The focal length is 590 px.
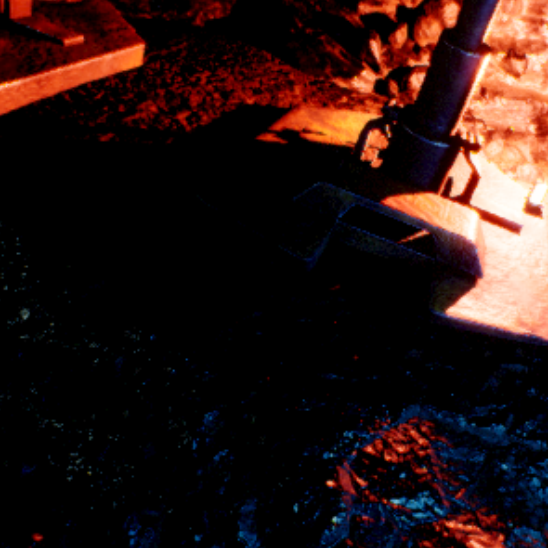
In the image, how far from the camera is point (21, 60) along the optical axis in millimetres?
3234

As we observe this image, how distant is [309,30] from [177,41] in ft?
3.41

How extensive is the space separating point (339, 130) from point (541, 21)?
208 cm

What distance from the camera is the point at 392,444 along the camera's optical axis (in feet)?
6.08

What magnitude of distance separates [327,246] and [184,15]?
3.49 meters

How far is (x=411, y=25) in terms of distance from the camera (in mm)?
4617

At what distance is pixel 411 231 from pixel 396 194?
0.20m

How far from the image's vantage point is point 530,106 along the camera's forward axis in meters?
4.57

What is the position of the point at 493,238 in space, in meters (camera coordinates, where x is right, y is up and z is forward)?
(1.15, 0.18, 2.94)

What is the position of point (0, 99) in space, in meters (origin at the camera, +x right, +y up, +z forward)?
(-1.21, 0.80, 2.97)

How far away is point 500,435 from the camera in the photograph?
1991 mm

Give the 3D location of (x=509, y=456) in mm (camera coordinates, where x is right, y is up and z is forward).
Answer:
(823, -631, 1949)

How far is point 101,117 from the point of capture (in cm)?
318

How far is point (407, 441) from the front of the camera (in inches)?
73.8

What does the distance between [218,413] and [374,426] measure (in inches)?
19.4

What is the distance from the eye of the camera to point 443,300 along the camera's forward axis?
2.35 metres

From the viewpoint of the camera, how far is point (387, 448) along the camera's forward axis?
184 cm
